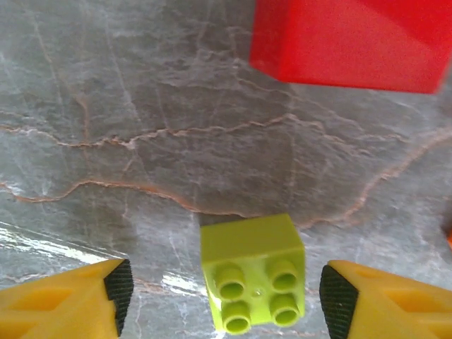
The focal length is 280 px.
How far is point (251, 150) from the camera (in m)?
0.09
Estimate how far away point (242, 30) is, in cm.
7.3
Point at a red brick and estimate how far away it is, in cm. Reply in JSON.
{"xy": [349, 42], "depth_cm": 4.7}
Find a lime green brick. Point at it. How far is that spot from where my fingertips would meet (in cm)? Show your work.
Where the fingertips would meet: at (226, 272), depth ≈ 9.4 cm
Lime green brick: at (253, 272), depth ≈ 8.4 cm
Ahead = object depth − fingertip depth = 8.4 − 9.4 = -1.0 cm
Right of the fingertips ≈ 0.8 cm
Down from the fingertips ≈ -0.4 cm
Total distance = √(ahead² + right² + down²) = √((-1.0)² + 0.8² + (-0.4)²) = 1.3 cm
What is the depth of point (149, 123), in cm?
8.2
